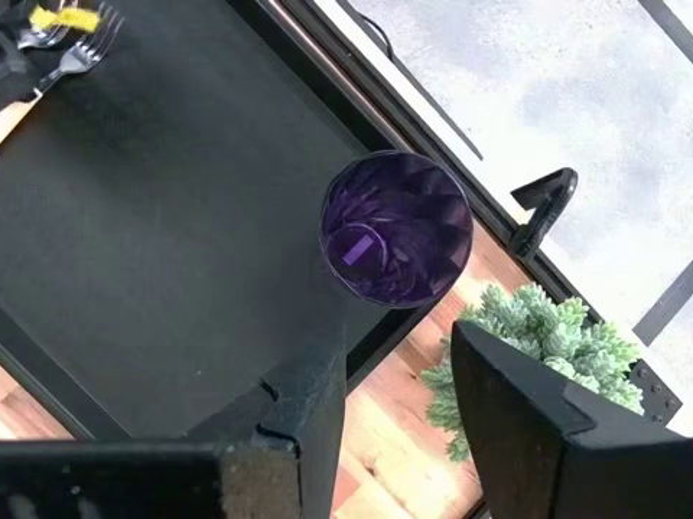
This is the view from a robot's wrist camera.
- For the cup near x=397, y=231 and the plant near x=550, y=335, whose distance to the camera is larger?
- the cup
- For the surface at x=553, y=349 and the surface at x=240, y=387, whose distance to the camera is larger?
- the surface at x=240, y=387
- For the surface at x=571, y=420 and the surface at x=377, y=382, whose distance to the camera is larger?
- the surface at x=377, y=382
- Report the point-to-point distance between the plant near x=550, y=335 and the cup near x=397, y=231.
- 14.4 cm
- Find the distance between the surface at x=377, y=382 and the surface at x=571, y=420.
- 36.7 cm
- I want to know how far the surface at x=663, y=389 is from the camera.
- 42.8 cm
